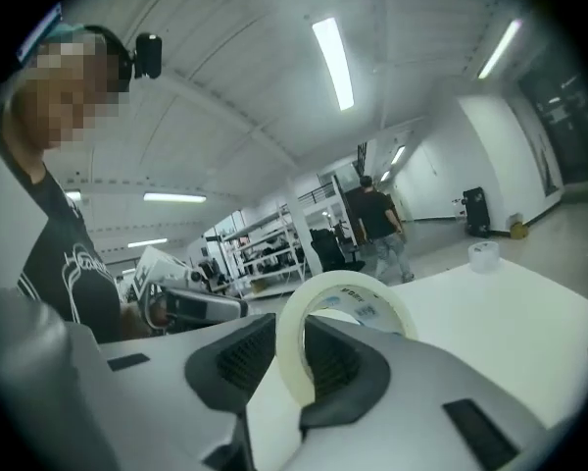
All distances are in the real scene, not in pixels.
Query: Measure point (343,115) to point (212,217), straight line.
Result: 4.03m
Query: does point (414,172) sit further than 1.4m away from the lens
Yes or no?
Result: yes
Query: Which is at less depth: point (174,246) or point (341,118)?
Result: point (341,118)
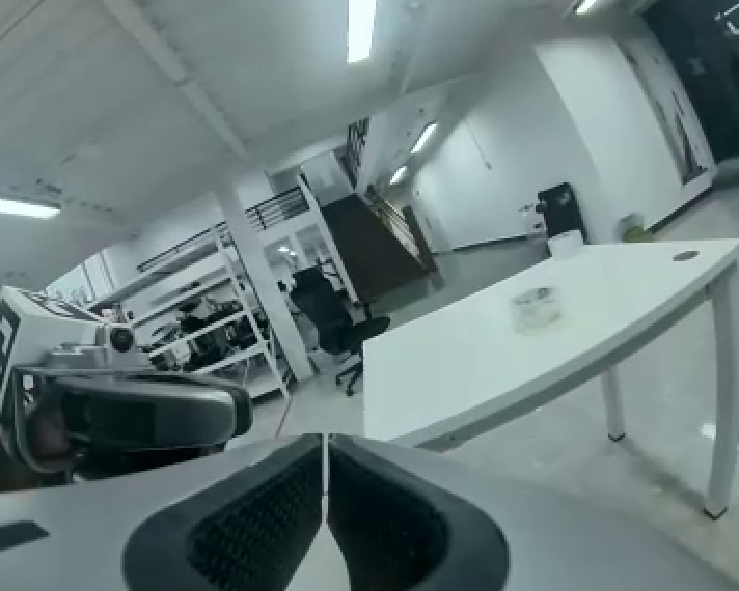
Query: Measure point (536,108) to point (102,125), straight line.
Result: 3.89m
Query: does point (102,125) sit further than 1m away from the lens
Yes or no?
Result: yes
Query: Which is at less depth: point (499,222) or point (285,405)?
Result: point (285,405)
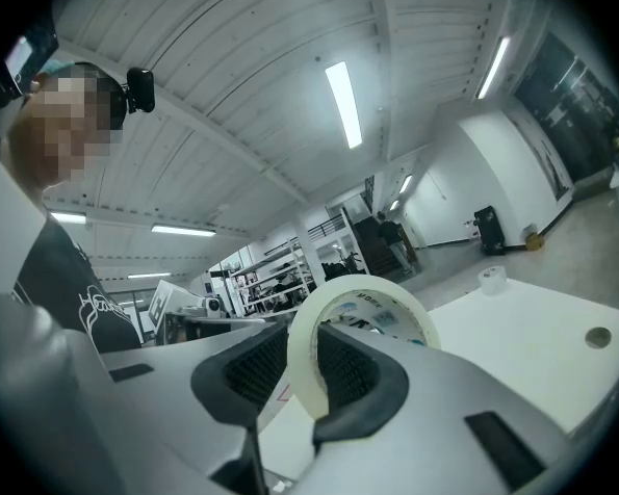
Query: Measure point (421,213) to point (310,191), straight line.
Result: 3.60m
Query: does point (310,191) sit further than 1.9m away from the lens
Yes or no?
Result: yes
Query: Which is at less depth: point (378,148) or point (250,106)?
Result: point (250,106)
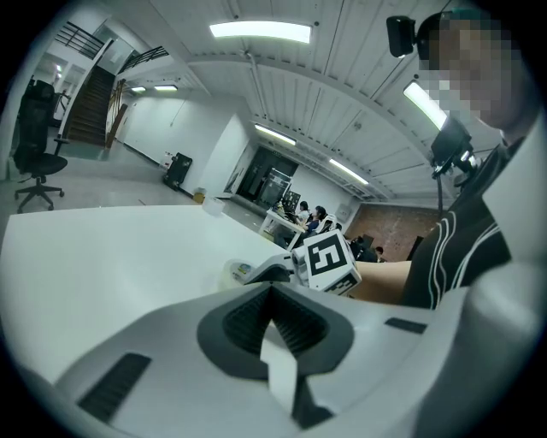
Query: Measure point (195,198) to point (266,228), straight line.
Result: 1.69m
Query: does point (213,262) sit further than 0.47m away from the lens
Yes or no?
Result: no
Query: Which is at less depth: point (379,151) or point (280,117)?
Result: point (379,151)
